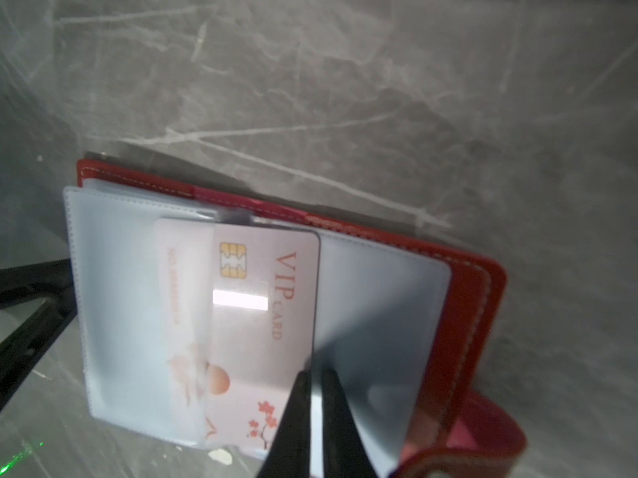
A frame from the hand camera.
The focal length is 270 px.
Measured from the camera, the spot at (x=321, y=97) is 8 cm away.
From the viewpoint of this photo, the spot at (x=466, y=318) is 8 cm away.
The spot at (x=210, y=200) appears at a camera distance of 9 cm.
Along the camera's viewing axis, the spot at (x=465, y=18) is 6 cm out.
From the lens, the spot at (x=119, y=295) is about 10 cm away.
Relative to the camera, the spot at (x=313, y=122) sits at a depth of 8 cm.
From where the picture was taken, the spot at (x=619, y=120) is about 6 cm away.
